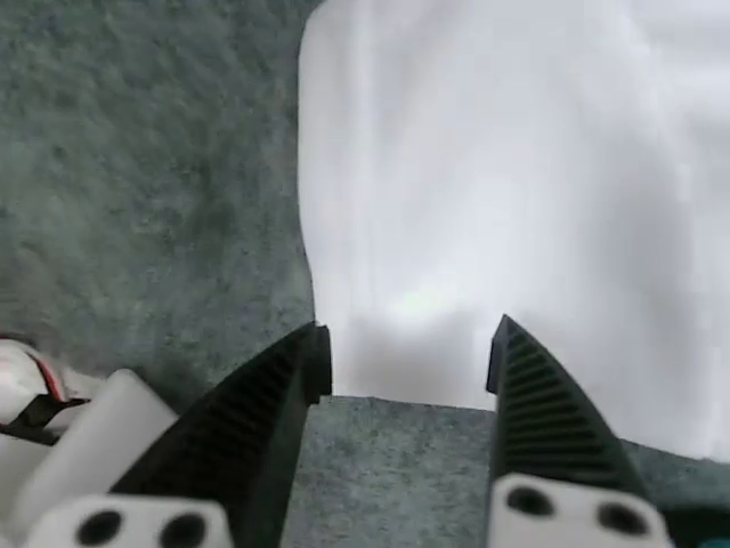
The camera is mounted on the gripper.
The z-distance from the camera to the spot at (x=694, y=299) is 0.127 metres.
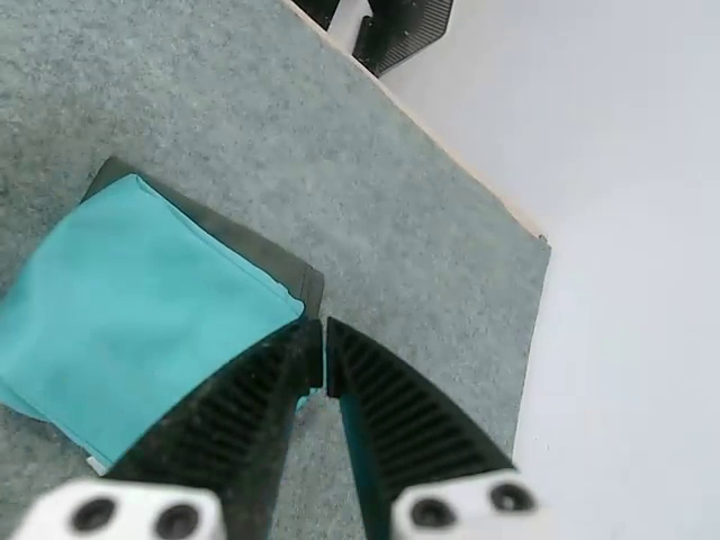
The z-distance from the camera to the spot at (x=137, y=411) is 0.276 metres.
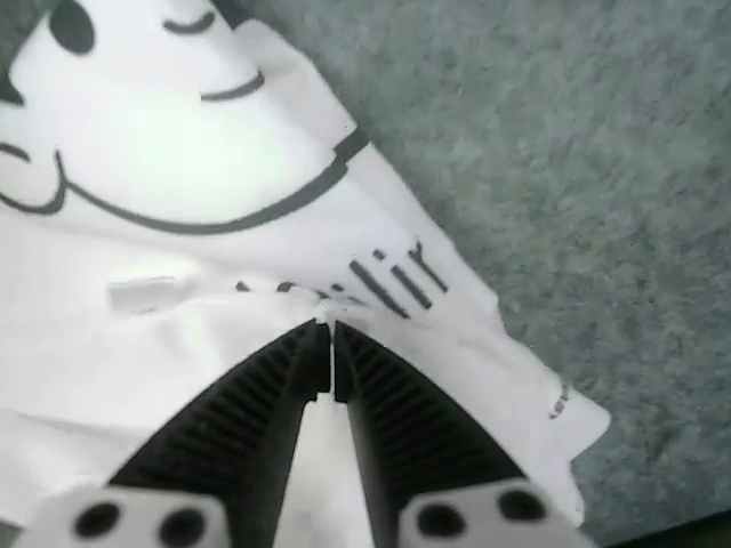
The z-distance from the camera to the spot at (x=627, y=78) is 0.120 metres.
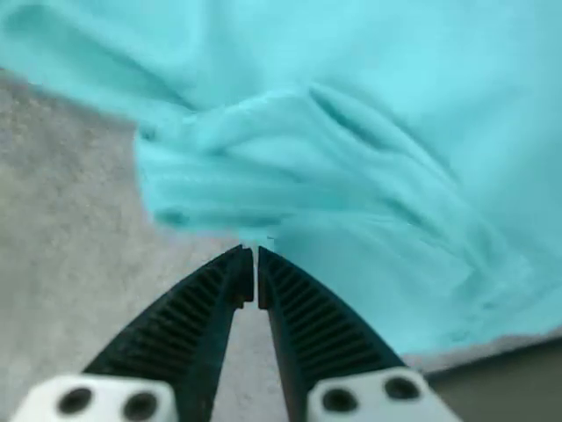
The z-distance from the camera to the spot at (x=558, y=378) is 0.178 metres.
